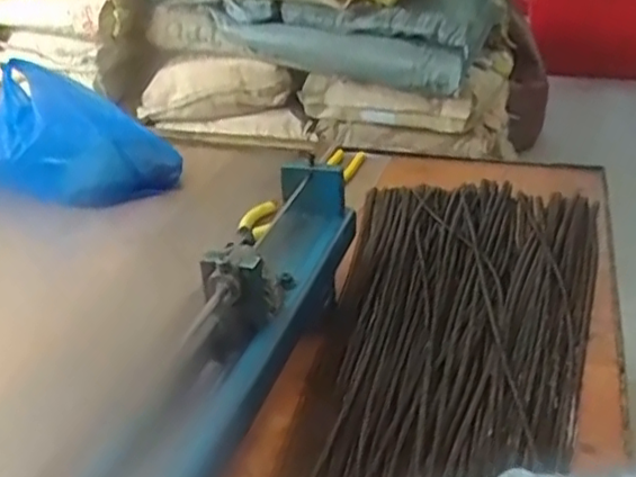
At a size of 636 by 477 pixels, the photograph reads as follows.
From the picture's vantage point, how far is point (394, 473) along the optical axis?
0.562 meters

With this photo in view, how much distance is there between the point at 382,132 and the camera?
1.773m

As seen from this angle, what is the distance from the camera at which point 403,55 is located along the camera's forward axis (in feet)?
5.138

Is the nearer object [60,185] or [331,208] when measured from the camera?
[331,208]

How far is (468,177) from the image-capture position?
1.034 metres

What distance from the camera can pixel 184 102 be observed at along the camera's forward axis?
5.862ft

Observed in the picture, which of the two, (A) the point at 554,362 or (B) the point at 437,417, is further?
(A) the point at 554,362

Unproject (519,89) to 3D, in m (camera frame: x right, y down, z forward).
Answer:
(0.773, -0.573, 2.728)

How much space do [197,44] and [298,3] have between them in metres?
0.318

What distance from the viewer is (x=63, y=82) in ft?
3.407

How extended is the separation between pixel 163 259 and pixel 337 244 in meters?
0.350

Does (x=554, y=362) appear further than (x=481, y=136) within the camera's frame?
No

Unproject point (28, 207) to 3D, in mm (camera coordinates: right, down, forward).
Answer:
(-414, -44, 990)

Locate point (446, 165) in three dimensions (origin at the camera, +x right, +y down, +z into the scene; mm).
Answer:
(196, -111, 1082)

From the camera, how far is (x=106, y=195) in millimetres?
1000

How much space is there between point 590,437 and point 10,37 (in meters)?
1.772

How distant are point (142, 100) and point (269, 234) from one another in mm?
1204

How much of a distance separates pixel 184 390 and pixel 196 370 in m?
0.022

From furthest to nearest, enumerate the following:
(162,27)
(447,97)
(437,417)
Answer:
(162,27) → (447,97) → (437,417)

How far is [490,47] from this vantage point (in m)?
1.806

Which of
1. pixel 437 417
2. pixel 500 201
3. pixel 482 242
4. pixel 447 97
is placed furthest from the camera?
pixel 447 97

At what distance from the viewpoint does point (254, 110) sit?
5.914 ft

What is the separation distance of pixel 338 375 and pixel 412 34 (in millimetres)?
1090
